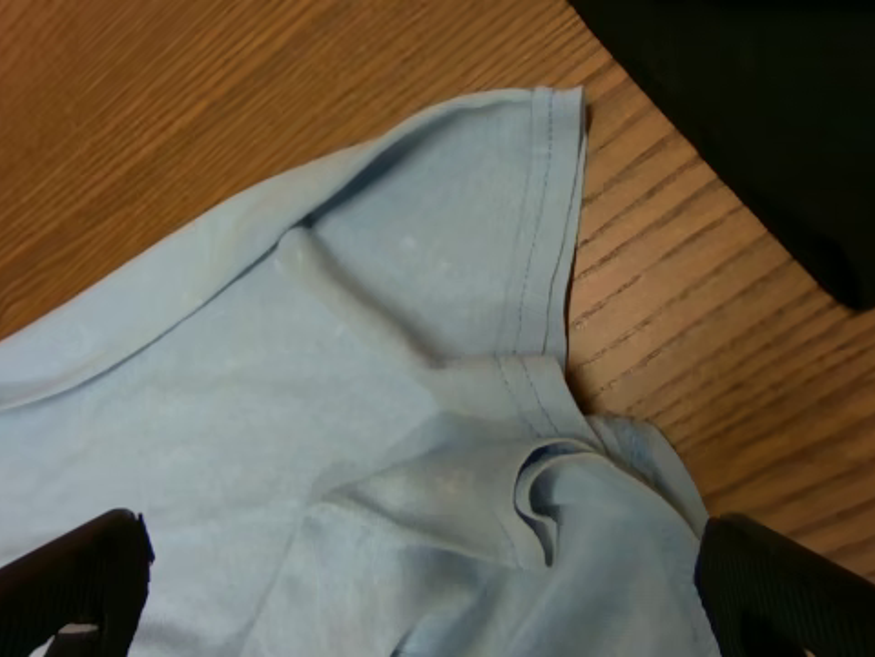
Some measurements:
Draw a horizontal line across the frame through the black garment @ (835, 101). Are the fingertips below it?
Yes.

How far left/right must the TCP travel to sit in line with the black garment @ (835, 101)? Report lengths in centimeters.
Probably 11.4 centimeters to the right.

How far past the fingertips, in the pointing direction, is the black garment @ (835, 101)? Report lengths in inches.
Approx. 4.1 inches.

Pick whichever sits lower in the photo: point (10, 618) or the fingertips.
Point (10, 618) is lower in the photo.

